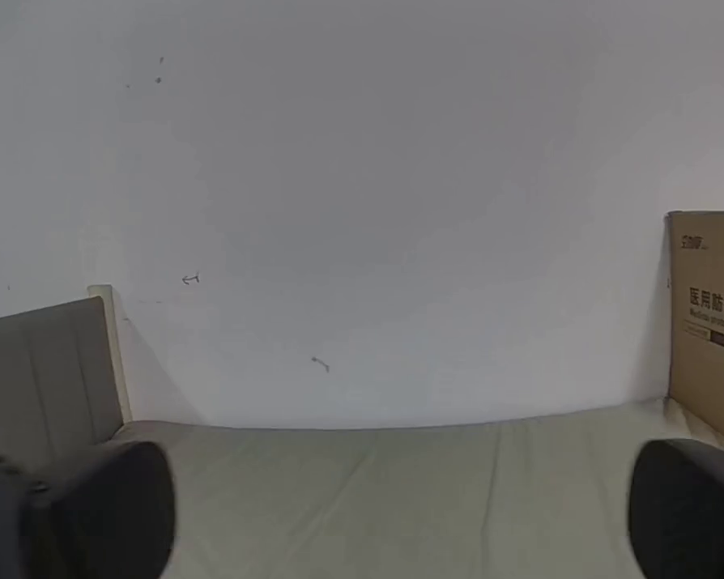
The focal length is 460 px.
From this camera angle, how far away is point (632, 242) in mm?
1039

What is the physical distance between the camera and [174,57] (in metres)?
1.102

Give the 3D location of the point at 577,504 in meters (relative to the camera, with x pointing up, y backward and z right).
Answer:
(-0.388, -0.694, 0.361)

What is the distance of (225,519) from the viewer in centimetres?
75.3

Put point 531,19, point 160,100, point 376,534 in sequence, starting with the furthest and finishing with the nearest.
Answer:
point 160,100
point 531,19
point 376,534

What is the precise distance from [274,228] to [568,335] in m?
0.795

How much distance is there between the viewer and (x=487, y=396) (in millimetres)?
1131

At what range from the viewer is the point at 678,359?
1.018m

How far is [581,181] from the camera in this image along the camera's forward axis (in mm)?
1033

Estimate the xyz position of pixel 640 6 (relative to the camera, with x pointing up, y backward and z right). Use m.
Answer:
(0.761, -0.932, 0.759)

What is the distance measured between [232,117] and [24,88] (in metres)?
0.804

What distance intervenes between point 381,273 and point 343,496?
0.532 metres

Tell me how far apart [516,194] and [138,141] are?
3.355 ft

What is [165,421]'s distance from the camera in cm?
123.0

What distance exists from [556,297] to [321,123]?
0.735m

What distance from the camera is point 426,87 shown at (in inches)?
41.10

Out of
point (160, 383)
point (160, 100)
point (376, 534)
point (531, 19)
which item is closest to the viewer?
point (376, 534)

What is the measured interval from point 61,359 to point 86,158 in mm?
590

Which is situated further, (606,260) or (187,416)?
(187,416)

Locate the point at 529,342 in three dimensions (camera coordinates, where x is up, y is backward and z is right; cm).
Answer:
(-14.0, -110.3, 41.6)

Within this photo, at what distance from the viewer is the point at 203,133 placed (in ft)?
3.682

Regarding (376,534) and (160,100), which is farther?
(160,100)
